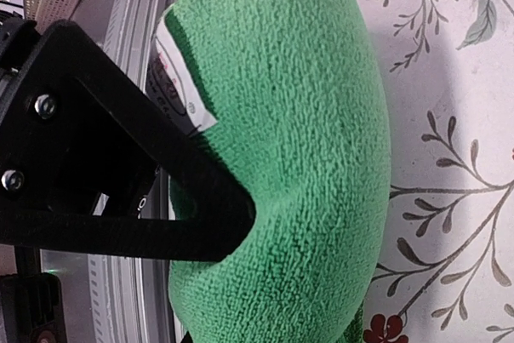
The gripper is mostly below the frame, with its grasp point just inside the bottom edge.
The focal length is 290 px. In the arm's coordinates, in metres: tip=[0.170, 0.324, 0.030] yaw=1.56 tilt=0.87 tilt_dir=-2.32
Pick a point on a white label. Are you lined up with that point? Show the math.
White label: pixel (172, 89)
Spot straight below the gripper: (293, 312)
Offset right in the image ≈ 0.006 m, ignoring height (the point only appears left of the landing spot because of the viewpoint)
Offset up in the image ≈ 0.074 m
Image right, in the arm's axes = (cos(yaw), sin(yaw)) = (cos(1.56), sin(1.56)) = (0.011, 1.000)
Image up, in the arm's axes = (-sin(yaw), cos(yaw)) = (-1.000, 0.011)
Move = offset right × image right + offset up × image up = 0.006 × (0.011, 1.000) + 0.074 × (-1.000, 0.011) = (-0.074, 0.007) m
New position = tip + move = (0.170, 0.324) + (-0.074, 0.007) = (0.096, 0.331) m
Distance to move = √((-0.074)² + 0.007²) = 0.074 m
Lined up (within 0.02 m)? 0.074 ≥ 0.02, so no
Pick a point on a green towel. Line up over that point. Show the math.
Green towel: pixel (277, 54)
Spot straight below the gripper: (293, 312)
Offset right in the image ≈ 0.033 m, ignoring height (the point only appears left of the landing spot because of the viewpoint)
Offset up in the image ≈ 0.077 m
Image right, in the arm's axes = (cos(yaw), sin(yaw)) = (cos(1.56), sin(1.56)) = (0.011, 1.000)
Image up, in the arm's axes = (-sin(yaw), cos(yaw)) = (-1.000, 0.011)
Move = offset right × image right + offset up × image up = 0.033 × (0.011, 1.000) + 0.077 × (-1.000, 0.011) = (-0.077, 0.034) m
New position = tip + move = (0.170, 0.324) + (-0.077, 0.034) = (0.093, 0.358) m
Distance to move = √((-0.077)² + 0.034²) = 0.084 m
Lined up before moving (within 0.02 m)? 0.084 ≥ 0.02, so no
